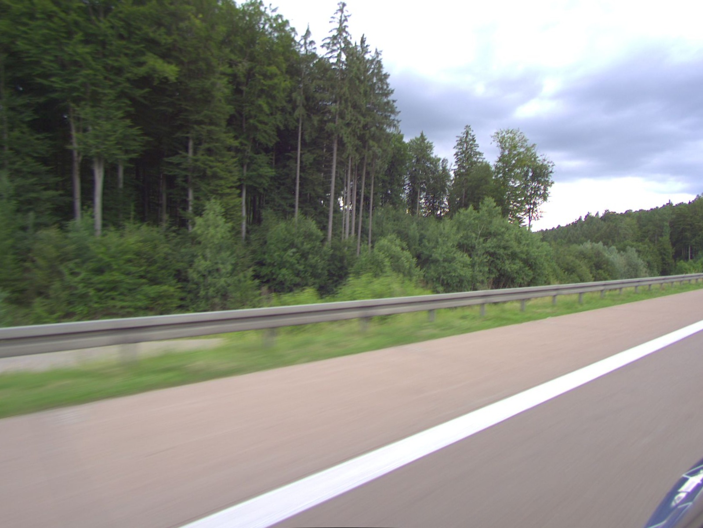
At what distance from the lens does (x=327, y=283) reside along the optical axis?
49908 mm

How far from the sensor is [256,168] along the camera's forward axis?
50.2m

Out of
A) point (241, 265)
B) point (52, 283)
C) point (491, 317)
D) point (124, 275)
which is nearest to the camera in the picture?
point (491, 317)

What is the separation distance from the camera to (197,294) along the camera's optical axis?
35889mm

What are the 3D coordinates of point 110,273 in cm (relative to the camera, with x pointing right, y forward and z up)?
(-1580, 2845, -57)

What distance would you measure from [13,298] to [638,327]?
114ft

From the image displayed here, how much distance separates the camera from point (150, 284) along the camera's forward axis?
33.5 m

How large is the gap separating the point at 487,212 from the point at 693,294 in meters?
51.7

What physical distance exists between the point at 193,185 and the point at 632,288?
37440mm

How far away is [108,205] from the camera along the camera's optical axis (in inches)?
1722

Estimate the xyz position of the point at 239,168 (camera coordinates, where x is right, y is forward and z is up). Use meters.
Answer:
(-12.86, 49.89, 10.55)

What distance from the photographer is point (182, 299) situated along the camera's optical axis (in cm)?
3591

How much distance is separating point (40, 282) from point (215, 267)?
12.3 m

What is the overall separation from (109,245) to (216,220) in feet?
27.4

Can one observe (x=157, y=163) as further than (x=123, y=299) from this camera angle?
Yes

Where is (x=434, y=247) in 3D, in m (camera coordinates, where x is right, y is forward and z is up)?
(12.79, 67.77, 2.56)

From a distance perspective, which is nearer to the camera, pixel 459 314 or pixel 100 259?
pixel 459 314

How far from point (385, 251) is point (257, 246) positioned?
13624 mm

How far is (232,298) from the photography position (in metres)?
35.5

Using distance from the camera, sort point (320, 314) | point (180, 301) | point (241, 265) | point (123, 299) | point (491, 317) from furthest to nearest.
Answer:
point (241, 265) → point (180, 301) → point (123, 299) → point (491, 317) → point (320, 314)

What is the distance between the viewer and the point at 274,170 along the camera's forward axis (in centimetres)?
5607

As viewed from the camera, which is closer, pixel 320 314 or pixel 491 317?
pixel 320 314

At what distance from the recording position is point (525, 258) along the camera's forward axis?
6688 centimetres
